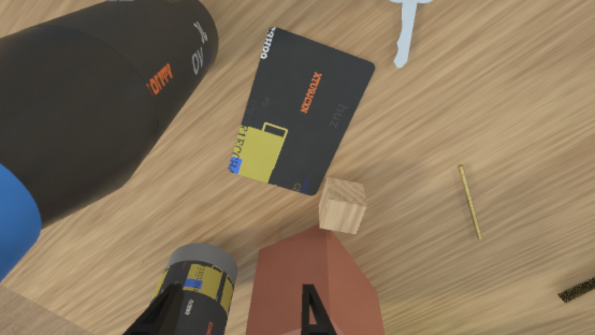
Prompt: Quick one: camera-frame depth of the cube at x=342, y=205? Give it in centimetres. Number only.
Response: 19.6

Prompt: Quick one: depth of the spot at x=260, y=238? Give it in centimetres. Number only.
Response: 24.1

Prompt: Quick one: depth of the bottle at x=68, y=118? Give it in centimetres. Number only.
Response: 7.6

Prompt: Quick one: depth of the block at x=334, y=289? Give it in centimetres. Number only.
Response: 19.5

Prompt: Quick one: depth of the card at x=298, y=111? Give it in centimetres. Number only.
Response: 18.8

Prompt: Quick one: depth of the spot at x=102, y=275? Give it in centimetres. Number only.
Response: 26.6

